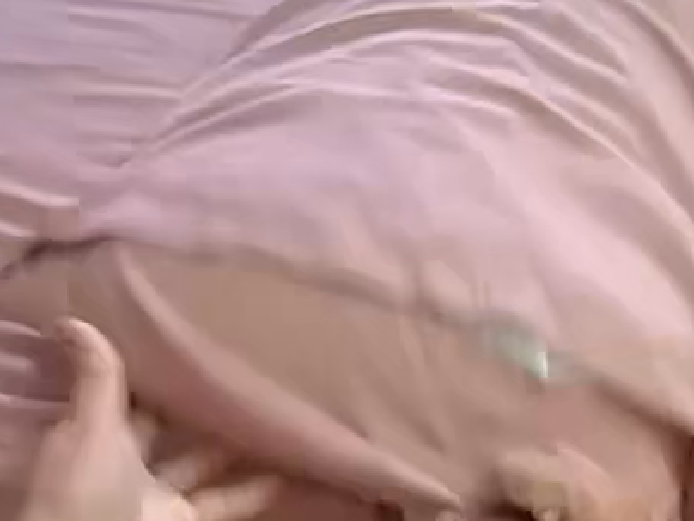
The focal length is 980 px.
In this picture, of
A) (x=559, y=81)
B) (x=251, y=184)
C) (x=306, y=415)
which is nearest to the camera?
(x=306, y=415)

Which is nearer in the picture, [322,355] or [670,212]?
[322,355]

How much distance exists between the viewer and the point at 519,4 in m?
0.673

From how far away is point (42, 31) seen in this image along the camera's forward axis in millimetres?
774

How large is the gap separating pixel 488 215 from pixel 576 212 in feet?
0.184

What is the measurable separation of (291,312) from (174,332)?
2.37 inches

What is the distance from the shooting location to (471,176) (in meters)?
0.565

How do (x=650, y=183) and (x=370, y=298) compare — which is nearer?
(x=370, y=298)

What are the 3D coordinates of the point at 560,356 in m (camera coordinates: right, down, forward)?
(0.110, 0.049, 0.495)

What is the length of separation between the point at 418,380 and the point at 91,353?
160mm

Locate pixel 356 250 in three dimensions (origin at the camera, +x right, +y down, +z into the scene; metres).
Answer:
(0.006, -0.005, 0.522)

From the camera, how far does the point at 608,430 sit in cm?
48.7

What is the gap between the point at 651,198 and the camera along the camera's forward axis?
1.916 feet

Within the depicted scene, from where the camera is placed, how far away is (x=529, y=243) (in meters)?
0.534

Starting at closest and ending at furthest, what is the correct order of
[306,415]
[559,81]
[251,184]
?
[306,415] < [251,184] < [559,81]

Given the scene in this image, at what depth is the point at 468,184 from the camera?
56.0 centimetres

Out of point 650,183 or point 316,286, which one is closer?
point 316,286

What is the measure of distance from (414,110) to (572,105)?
110 millimetres

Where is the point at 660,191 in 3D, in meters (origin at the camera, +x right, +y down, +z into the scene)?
(0.193, -0.043, 0.590)

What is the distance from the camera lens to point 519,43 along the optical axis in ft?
2.129

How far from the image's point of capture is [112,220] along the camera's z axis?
0.553m

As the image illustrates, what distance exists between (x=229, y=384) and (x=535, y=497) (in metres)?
0.170

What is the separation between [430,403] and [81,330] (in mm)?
173
